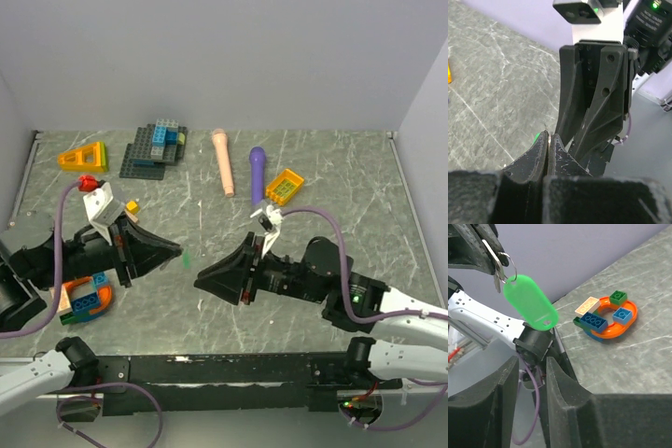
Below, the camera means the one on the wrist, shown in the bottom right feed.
Could you estimate how much farther pixel (545,251) is from the camera than pixel (579,316) in mm? Just the number.
105
Which object has the greater depth, pixel (663,319) or pixel (573,345)?
pixel (573,345)
what is distance between pixel (668,357) and pixel (478,341)
I need it in mm. Just the number.
633
How far from the camera would you say pixel (478,341) is in mm? Just the number.
766
What's the range from the camera to pixel (668,357) in mm? Just the number.
431
What distance separates pixel (637,262) from the camera in mm? Just the number.
643
Distance, pixel (573,345) to pixel (663,319) in mm? Just the number.
227
how far pixel (579,316) from pixel (637,262)
I need it in mm. Just the number.
271
